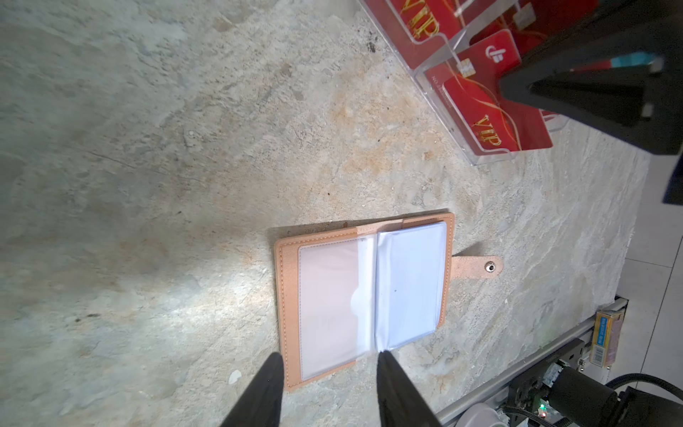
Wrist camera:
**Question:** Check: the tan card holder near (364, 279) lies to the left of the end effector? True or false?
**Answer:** False.

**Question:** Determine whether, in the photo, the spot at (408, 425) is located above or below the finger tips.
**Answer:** Below.

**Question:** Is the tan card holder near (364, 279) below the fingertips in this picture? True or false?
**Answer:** False.

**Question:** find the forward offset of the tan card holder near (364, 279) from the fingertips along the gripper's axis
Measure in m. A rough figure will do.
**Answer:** 0.08

